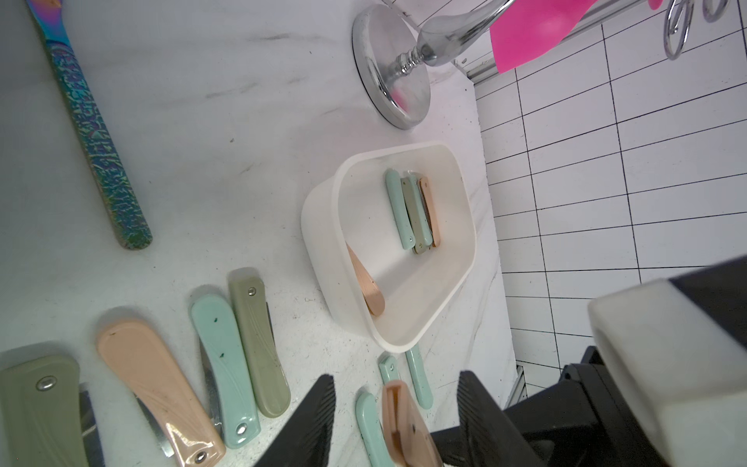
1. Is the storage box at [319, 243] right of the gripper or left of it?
Left.
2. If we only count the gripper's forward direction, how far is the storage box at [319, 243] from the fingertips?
4.8 inches.
